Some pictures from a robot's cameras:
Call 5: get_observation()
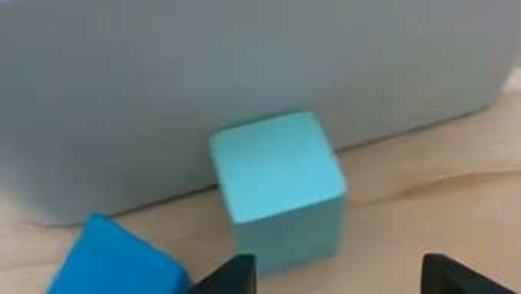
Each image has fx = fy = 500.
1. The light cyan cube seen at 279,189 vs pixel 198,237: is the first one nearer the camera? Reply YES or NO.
YES
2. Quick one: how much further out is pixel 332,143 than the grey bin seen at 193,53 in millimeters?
55
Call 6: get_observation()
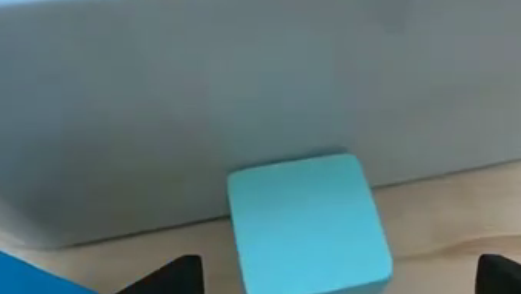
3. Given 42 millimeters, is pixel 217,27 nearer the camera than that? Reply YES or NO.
NO
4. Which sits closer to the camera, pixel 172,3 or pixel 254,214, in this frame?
pixel 172,3
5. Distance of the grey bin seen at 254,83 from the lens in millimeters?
88
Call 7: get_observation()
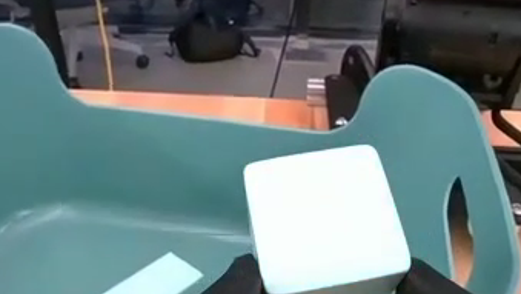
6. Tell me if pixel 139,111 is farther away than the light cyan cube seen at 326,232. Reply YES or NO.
YES
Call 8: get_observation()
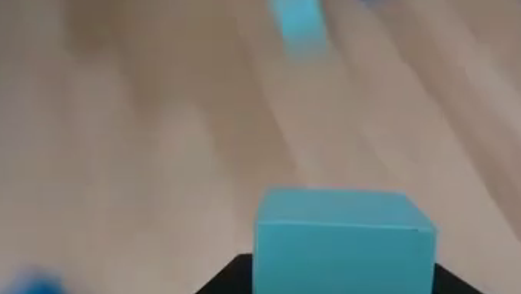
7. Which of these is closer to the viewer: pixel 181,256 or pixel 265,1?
pixel 181,256
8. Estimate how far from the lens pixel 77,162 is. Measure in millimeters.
364
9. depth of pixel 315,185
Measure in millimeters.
316
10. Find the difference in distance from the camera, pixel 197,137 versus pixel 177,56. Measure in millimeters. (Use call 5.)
27
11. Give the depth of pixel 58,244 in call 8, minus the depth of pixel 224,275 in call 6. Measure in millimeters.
207
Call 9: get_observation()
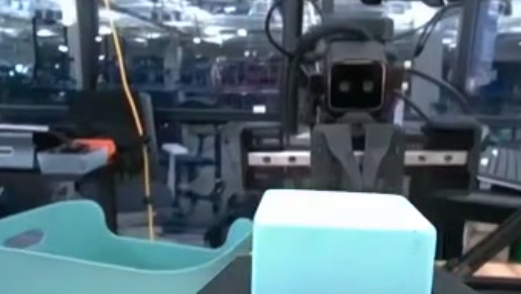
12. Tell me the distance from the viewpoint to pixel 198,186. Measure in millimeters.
3503
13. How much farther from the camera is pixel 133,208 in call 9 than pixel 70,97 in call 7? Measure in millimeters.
2371
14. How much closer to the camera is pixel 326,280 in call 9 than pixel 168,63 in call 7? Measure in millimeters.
2537
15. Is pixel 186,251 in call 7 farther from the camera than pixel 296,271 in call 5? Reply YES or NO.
YES
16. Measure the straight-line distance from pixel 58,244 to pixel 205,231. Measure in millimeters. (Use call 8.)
104
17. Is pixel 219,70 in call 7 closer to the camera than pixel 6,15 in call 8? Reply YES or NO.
NO
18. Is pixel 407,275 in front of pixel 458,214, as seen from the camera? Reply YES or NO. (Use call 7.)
YES
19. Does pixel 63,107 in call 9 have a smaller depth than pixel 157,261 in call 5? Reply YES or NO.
NO
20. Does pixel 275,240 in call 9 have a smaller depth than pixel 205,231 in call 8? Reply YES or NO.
YES
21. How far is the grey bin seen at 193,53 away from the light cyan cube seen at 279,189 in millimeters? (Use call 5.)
42
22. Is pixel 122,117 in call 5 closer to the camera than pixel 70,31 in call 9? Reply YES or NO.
YES
